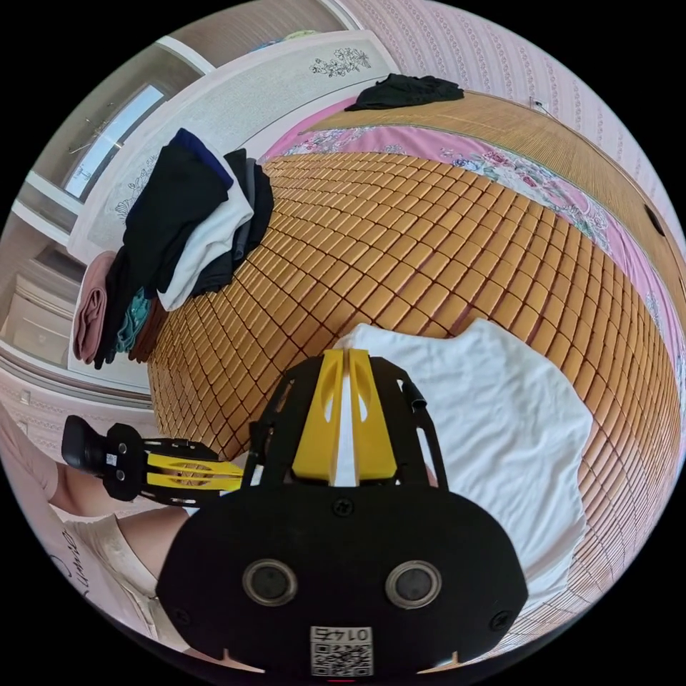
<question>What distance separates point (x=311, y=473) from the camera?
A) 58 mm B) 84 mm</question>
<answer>A</answer>
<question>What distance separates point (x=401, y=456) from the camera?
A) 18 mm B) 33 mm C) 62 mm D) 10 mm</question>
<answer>C</answer>
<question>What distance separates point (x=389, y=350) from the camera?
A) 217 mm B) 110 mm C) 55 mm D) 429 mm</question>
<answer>A</answer>
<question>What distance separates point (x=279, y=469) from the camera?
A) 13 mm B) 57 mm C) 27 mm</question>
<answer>B</answer>
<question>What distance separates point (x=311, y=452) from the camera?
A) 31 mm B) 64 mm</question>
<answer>B</answer>
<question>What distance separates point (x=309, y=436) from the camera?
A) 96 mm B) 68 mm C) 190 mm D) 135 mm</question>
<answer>B</answer>
